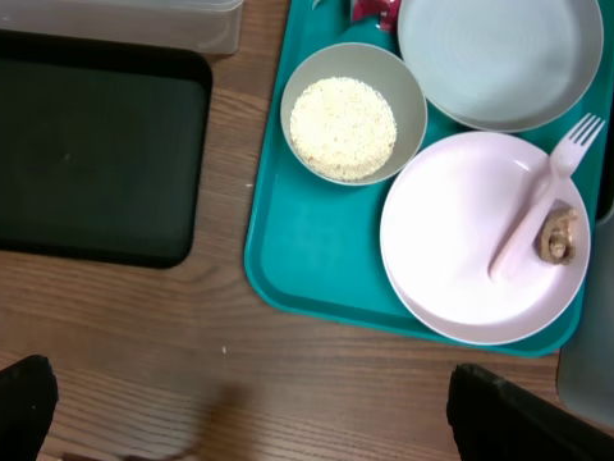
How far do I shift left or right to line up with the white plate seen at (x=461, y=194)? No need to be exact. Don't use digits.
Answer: right nineteen centimetres
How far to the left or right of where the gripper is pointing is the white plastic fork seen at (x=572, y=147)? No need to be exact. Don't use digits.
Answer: right twenty-eight centimetres
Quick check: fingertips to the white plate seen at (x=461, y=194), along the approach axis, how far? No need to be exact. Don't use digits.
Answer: twenty-nine centimetres
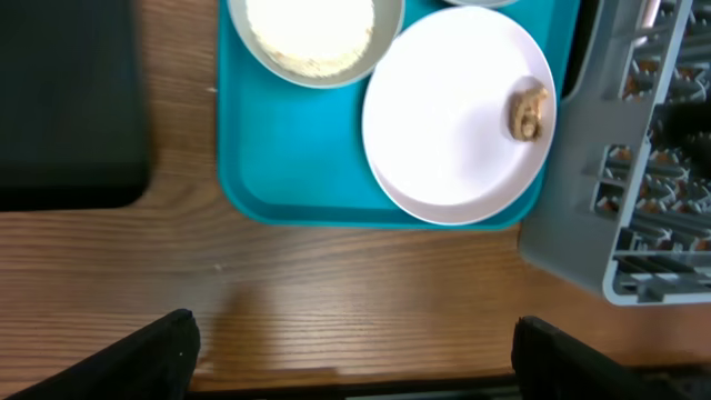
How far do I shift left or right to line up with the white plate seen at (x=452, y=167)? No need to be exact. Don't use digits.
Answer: right nine centimetres
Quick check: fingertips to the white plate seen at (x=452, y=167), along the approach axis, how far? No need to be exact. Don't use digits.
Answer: twenty-five centimetres
